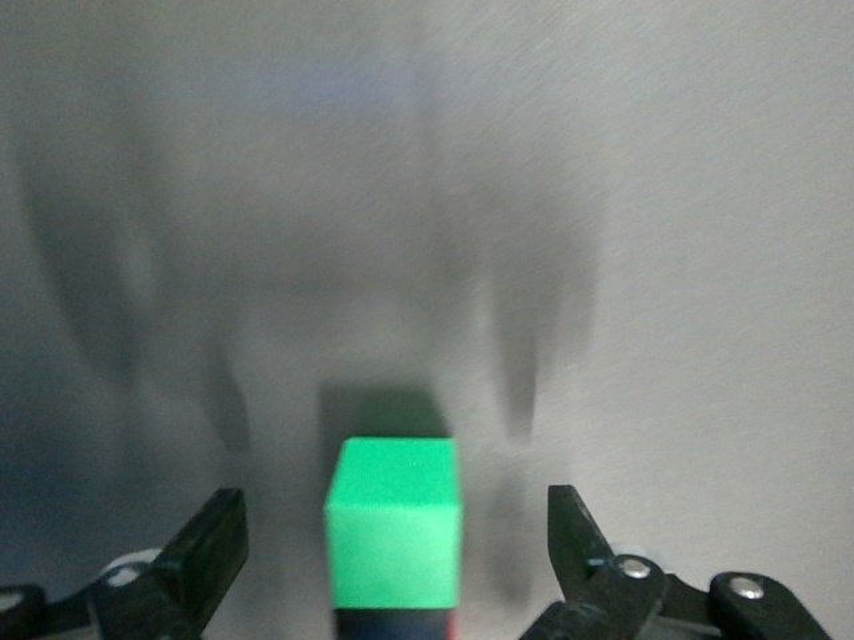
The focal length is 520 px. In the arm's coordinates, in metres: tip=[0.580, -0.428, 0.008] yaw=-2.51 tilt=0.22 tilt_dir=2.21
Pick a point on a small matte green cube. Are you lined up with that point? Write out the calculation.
Small matte green cube: at (392, 510)
Where the gripper would land: (398, 521)
Gap right in the image: about 0.000 m
Gap up in the image: about 0.022 m
Image right, in the arm's axes = (cos(yaw), sin(yaw)) = (cos(-2.51), sin(-2.51)) = (-0.807, -0.590)
Image up, in the arm's axes = (-sin(yaw), cos(yaw)) = (0.590, -0.807)
Move = gap right * image right + gap up * image up = 0.000 * (-0.807, -0.590) + 0.022 * (0.590, -0.807) = (0.013, -0.018) m
New position = tip + move = (0.580, -0.428) + (0.013, -0.018) = (0.593, -0.446) m
Distance to move = sqrt(0.013^2 + (-0.018)^2) = 0.022 m
Lined up (within 0.02 m)? 0.022 >= 0.02, so no
